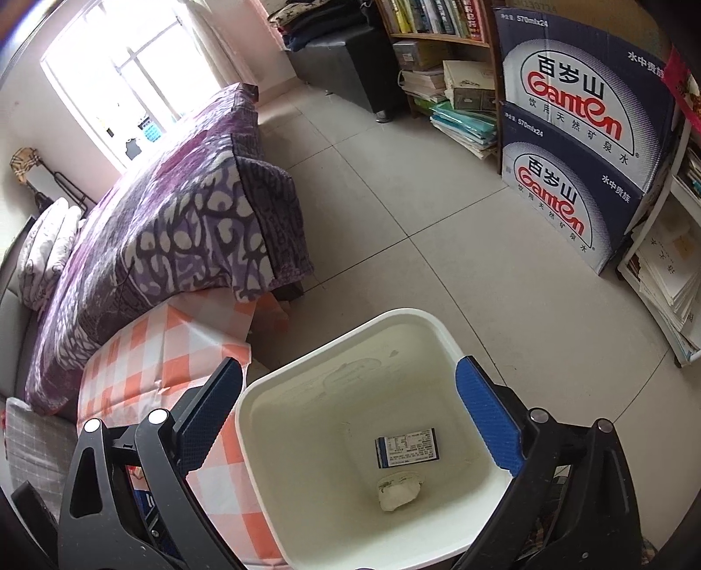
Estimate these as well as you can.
the spot at pixel column 279, row 390 camera depth:
255 mm
foreground pick, the spot at pixel column 139, row 243 vs the spot at pixel column 276, row 455:
the spot at pixel column 276, row 455
the spot at pixel column 517, row 272 camera distance:
475 mm
distance from the spot at pixel column 139, row 243 to the spot at pixel column 314, row 257:
415 mm
viewer distance to the spot at pixel column 365, row 125:
963 mm
the spot at pixel column 365, row 125 / the spot at pixel column 276, row 455 distance:
1113 mm
